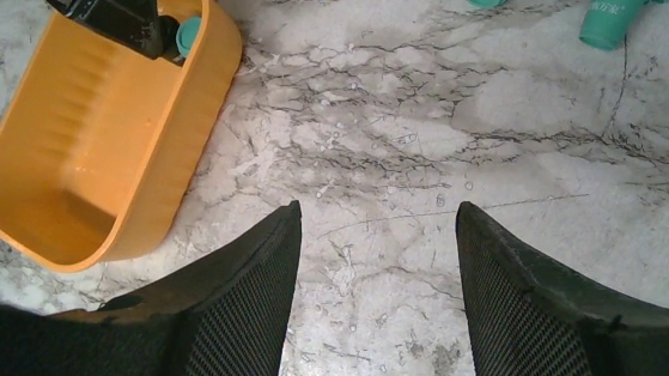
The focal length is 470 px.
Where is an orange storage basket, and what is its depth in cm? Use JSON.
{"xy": [104, 131], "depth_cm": 43.2}
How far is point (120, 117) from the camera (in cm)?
42.9
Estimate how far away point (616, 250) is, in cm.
28.4
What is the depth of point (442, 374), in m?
0.301
